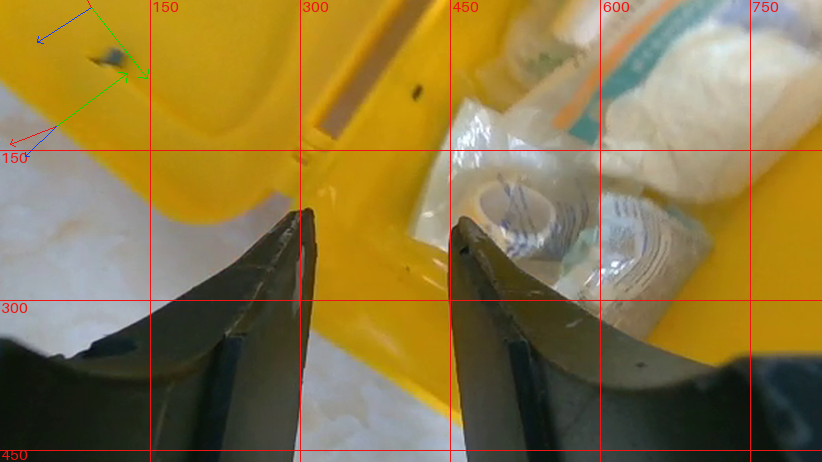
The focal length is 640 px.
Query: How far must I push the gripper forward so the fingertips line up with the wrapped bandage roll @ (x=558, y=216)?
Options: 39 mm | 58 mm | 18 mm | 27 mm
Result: 58 mm
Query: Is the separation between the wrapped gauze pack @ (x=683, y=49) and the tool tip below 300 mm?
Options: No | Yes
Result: Yes
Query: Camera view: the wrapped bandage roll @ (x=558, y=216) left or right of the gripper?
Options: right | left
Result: right
